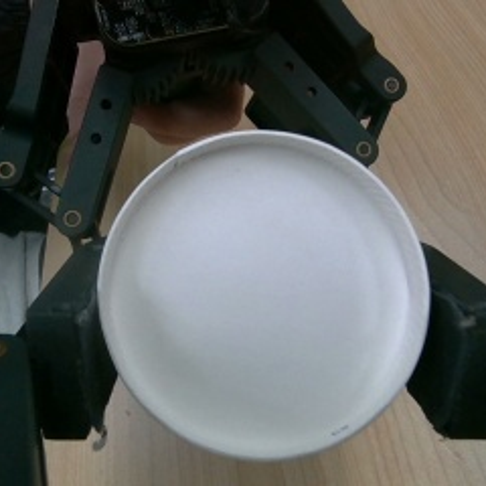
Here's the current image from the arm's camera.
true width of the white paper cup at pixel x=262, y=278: 5.6 cm
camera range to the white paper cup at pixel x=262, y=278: 7.8 cm
